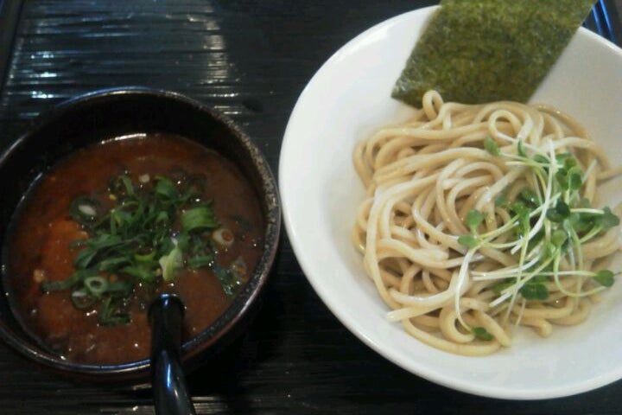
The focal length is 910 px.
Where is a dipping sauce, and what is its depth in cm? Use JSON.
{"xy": [131, 244], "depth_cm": 48.9}
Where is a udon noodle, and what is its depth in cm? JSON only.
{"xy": [485, 223], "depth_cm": 49.4}
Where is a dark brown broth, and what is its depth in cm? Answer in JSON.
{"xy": [60, 231], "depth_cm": 50.6}
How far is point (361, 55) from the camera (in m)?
0.519
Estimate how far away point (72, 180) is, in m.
0.521
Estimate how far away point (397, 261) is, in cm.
49.9
